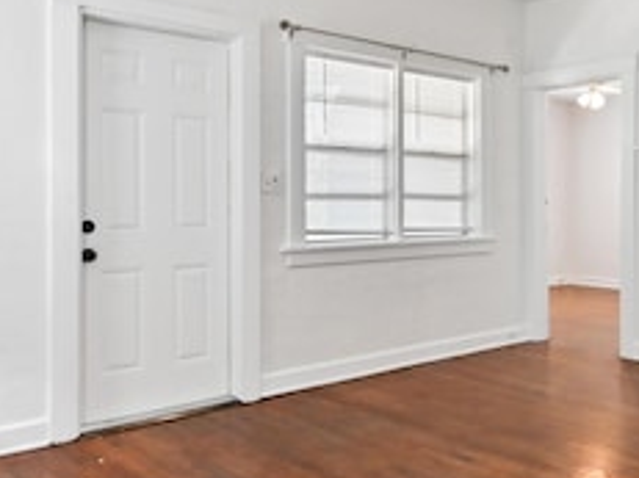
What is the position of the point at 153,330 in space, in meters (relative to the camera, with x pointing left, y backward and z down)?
(0.87, -4.26, 0.50)

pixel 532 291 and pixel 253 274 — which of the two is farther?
pixel 532 291

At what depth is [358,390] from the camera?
4.60 m

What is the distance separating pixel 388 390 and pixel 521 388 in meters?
0.84

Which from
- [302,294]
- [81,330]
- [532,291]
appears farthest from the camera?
[532,291]

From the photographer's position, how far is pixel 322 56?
15.7ft

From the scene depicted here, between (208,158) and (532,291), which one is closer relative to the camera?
(208,158)

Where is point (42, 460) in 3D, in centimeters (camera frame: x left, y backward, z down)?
(122, -367, 102)

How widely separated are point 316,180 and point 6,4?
1.96 m

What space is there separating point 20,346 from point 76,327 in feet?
0.81

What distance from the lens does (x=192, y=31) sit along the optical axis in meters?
4.26

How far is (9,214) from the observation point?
12.4 feet

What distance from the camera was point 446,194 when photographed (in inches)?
217

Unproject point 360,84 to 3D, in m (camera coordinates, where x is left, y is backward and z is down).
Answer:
(-0.32, -4.99, -1.08)

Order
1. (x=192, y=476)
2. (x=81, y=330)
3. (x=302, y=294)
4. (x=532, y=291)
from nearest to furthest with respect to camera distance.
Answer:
1. (x=192, y=476)
2. (x=81, y=330)
3. (x=302, y=294)
4. (x=532, y=291)

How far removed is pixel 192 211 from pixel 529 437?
227cm

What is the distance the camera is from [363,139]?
5.03m

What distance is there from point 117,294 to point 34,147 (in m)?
0.86

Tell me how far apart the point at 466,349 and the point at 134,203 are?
2712 mm

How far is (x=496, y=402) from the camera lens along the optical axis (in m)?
4.17

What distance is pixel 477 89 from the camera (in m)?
5.54

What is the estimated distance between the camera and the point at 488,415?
392 centimetres

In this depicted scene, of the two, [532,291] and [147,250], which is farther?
[532,291]
